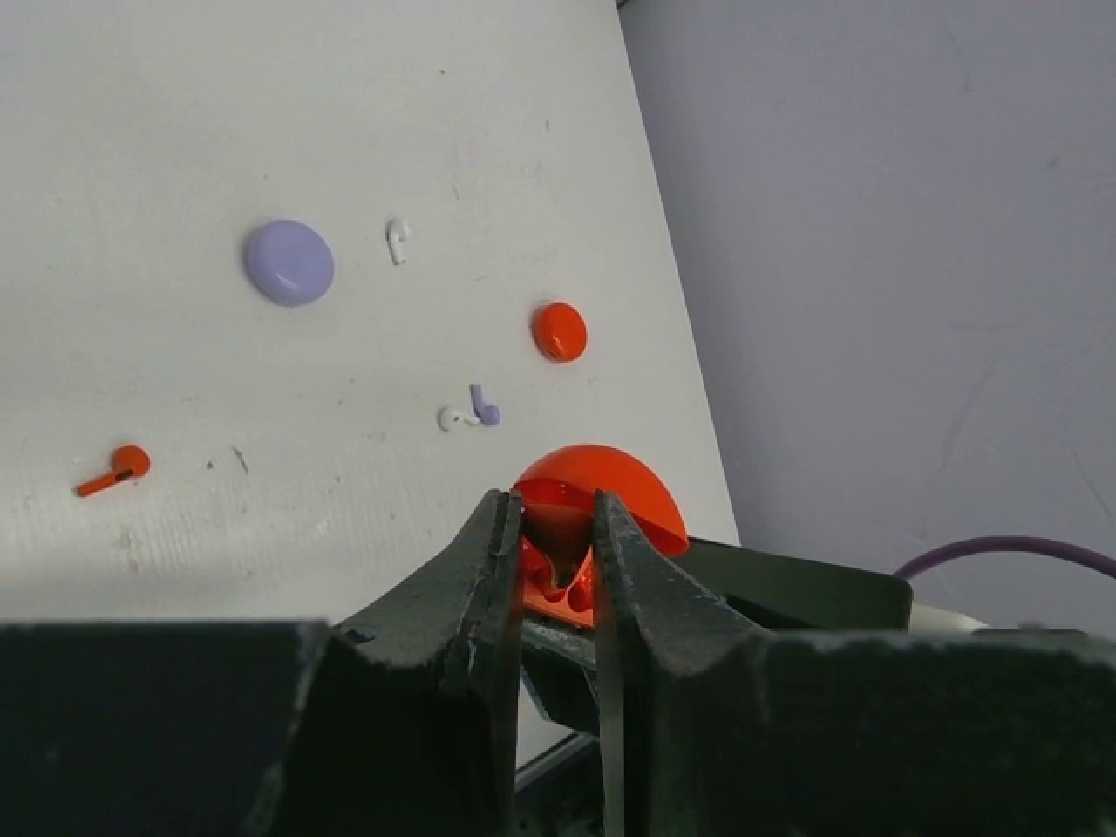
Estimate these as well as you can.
1. Width of the purple puck please. [cm] Tell me briefly.
The purple puck: about 4.8cm.
2. Depth reading at the purple puck (cm)? Answer in a sentence.
It's roughly 39.0cm from the lens.
